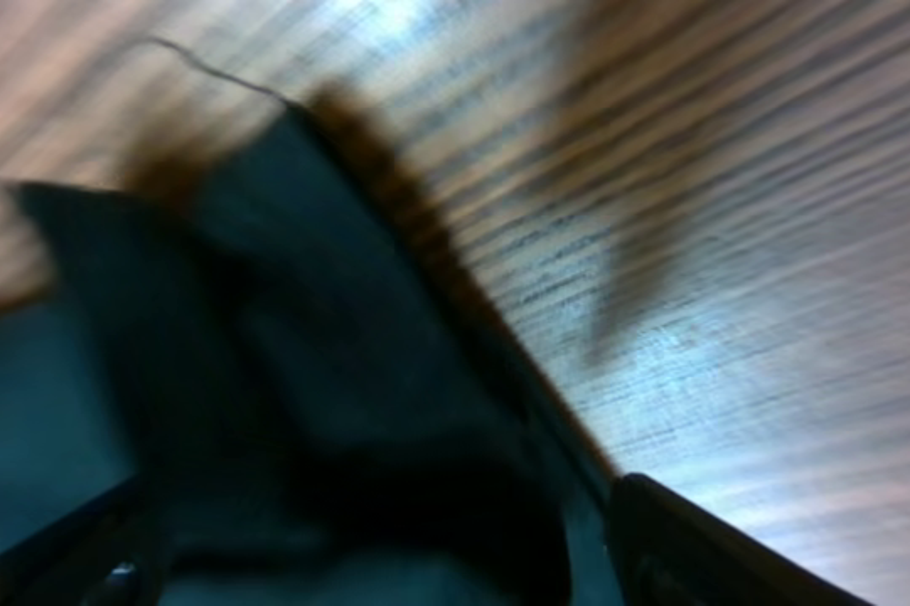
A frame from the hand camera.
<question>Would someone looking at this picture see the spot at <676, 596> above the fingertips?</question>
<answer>no</answer>
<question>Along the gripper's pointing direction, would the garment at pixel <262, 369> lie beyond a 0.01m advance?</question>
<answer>yes</answer>
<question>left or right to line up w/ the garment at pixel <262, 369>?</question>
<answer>left</answer>
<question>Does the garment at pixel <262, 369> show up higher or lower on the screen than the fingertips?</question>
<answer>higher</answer>
